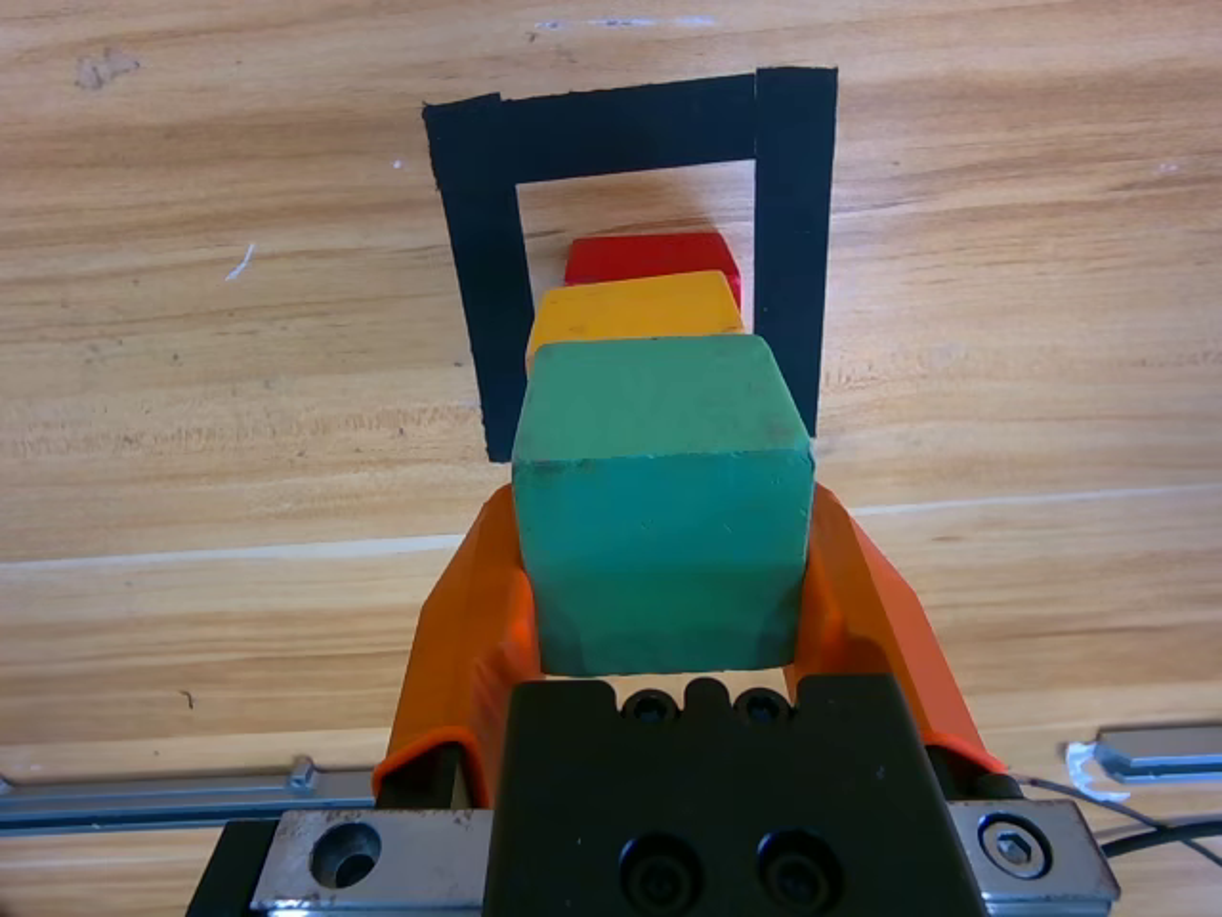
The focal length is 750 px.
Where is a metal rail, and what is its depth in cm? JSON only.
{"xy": [153, 801], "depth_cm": 30.8}
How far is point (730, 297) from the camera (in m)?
0.151
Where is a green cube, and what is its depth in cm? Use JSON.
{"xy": [657, 499], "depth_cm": 10.5}
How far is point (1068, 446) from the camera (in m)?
0.233
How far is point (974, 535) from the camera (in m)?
0.251
